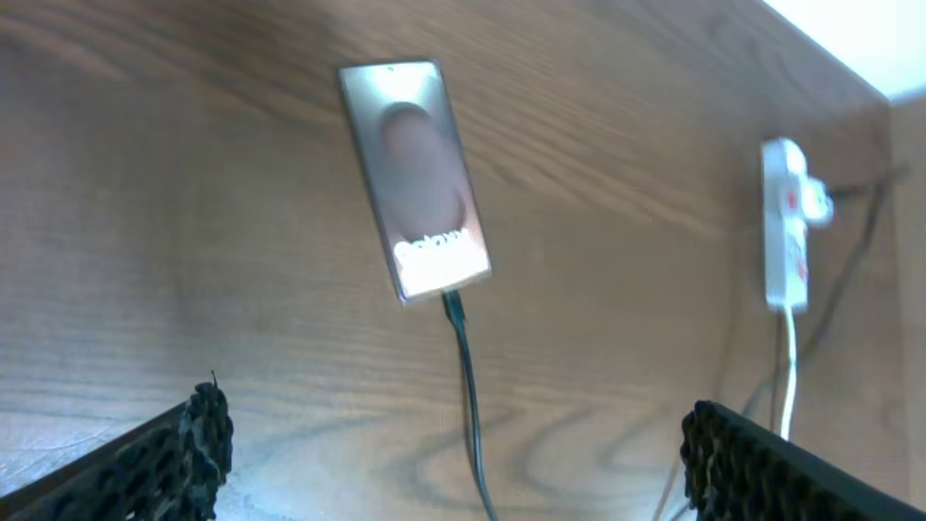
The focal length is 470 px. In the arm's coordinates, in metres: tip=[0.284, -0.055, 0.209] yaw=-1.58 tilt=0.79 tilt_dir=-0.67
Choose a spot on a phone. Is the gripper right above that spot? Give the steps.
Phone: pixel (397, 102)
Where the gripper would land: (269, 358)
Offset right in the image ≈ 0.069 m
Offset up in the image ≈ 0.174 m
Image right, in the arm's axes = (cos(yaw), sin(yaw)) = (cos(-1.58), sin(-1.58)) = (-0.009, -1.000)
Image up, in the arm's axes = (-sin(yaw), cos(yaw)) = (1.000, -0.009)
Move = offset right × image right + offset up × image up = 0.069 × (-0.009, -1.000) + 0.174 × (1.000, -0.009) = (0.173, -0.071) m
Target = tip + move = (0.284, -0.055) + (0.173, -0.071) = (0.457, -0.126) m
Distance to move = √(0.173² + (-0.071)²) = 0.187 m
Lined up (within 0.02 m)? 0.187 ≥ 0.02, so no
